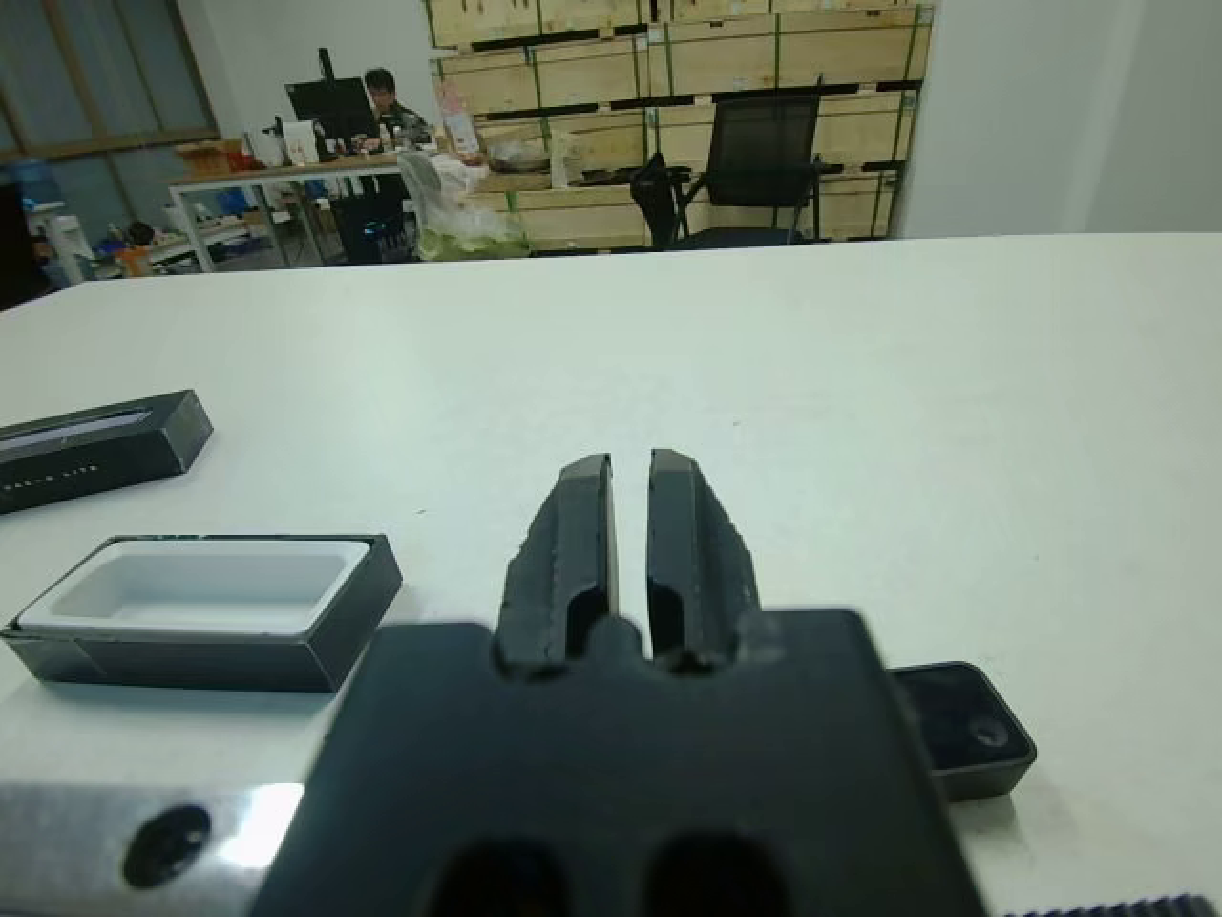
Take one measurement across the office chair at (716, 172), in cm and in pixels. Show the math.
True span ≈ 65.9 cm
Opposite edges: (636, 176), (819, 169)
Span in the image = √((819 − 636)² + (176 − 169)²) = 183 px
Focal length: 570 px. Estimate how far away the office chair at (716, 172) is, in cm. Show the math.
Depth = focal length × true span ÷ span in the image = 570 × 65.9 ÷ 183 = 205.3 cm
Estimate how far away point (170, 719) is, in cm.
16.2
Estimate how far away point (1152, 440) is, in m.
0.246
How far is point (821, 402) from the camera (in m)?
0.301
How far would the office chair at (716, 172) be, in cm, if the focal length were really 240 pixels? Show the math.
Depth = focal length × true span ÷ span in the image = 240 × 65.9 ÷ 183 = 86.4 cm
